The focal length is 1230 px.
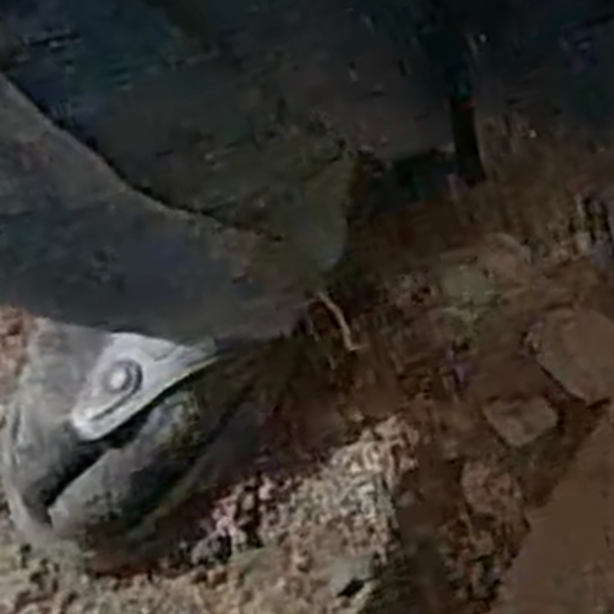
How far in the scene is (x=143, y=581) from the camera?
53.9 centimetres

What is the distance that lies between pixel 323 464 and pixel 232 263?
13.3 centimetres

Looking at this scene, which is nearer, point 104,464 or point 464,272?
point 104,464

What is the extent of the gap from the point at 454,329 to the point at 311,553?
0.122m

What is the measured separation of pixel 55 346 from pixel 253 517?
114 mm

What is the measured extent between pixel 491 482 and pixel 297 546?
90 millimetres

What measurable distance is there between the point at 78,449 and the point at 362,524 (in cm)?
12.6

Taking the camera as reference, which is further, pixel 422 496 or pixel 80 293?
pixel 422 496

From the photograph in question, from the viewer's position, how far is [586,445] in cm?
54.9

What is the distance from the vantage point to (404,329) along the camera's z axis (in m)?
0.573

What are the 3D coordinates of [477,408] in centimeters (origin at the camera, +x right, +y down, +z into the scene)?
(7.8, 4.6, 55.9)

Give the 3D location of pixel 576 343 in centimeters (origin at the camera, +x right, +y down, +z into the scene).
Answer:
(12.5, 1.7, 56.6)

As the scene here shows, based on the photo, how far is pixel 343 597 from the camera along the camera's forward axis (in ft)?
1.730

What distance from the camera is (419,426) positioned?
21.96 inches

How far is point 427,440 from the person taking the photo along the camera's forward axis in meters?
0.555

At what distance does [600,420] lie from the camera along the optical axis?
1.810 feet

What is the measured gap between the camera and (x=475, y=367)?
0.567 m

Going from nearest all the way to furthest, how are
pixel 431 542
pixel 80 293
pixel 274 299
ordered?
pixel 80 293
pixel 274 299
pixel 431 542

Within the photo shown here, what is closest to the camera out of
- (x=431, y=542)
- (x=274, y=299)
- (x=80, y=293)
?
(x=80, y=293)

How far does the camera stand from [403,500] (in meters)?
0.545

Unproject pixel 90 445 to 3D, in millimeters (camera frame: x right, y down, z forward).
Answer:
(-91, 58, 531)

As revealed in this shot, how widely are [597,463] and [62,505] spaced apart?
9.14 inches
